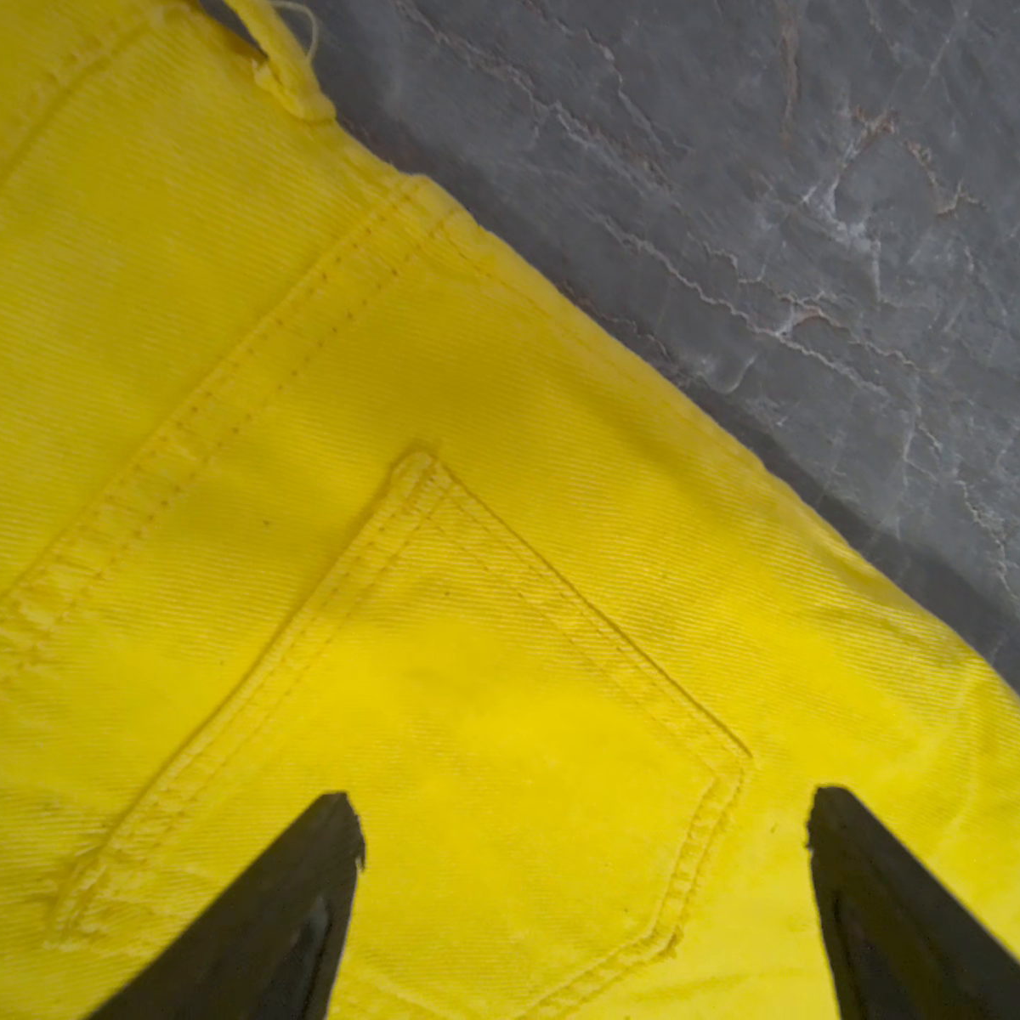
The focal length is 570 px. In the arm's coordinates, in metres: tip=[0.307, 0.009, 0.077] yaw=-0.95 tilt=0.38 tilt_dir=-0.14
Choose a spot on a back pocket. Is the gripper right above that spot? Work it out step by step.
Back pocket: pixel (453, 707)
Going straight down, the gripper lands at: (514, 682)
Error right in the image ~ -0.015 m
Error up in the image ~ -0.006 m
Image right, in the arm's axes = (cos(yaw), sin(yaw)) = (cos(-0.95), sin(-0.95)) = (0.582, -0.813)
Image up, in the arm's axes = (-sin(yaw), cos(yaw)) = (0.813, 0.582)
Move = error right * image right + error up * image up = -0.015 * (0.582, -0.813) + (-0.006) * (0.813, 0.582) = (-0.014, 0.009) m
New position = tip + move = (0.307, 0.009) + (-0.014, 0.009) = (0.293, 0.018) m
Length of the move = sqrt((-0.014)**2 + 0.009**2) = 0.017 m
Lined up (within 0.02 m)? 0.017 < 0.02, so yes
